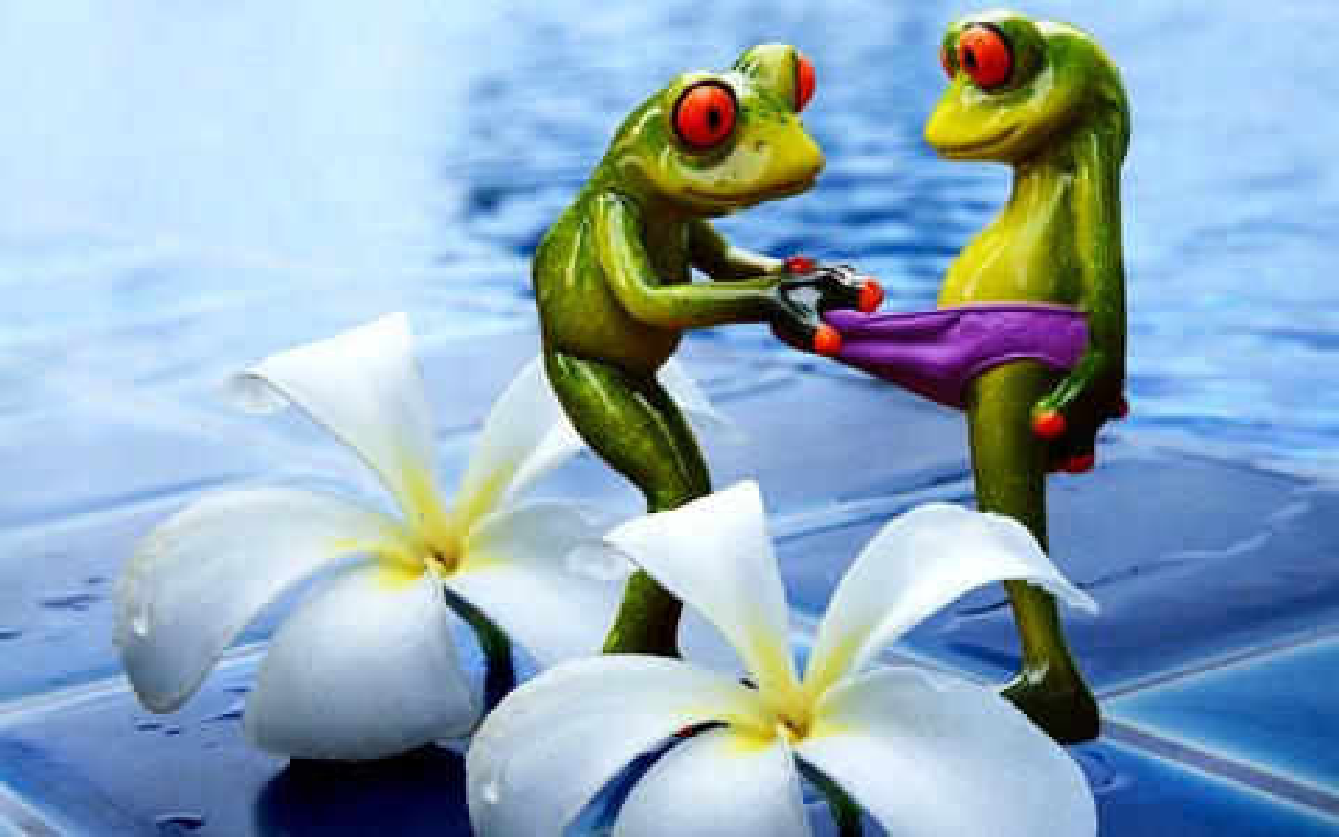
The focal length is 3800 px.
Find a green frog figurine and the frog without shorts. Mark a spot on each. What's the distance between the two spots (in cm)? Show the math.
Green frog figurine: pixel (1039, 263), depth ~ 65.2 cm
Frog without shorts: pixel (656, 291), depth ~ 63.9 cm
Difference across the image ~ 6.6 cm
Depth difference = 65.2 - 63.9 = 1.3 cm
Total distance = sqrt(difference across the image**2 + depth difference**2) = sqrt(6.6**2 + 1.3**2) = 6.7 cm
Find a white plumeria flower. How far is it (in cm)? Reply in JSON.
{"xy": [397, 567], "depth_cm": 67.5}
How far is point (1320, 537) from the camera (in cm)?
79.0
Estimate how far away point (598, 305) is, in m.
0.651
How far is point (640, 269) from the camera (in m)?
0.644
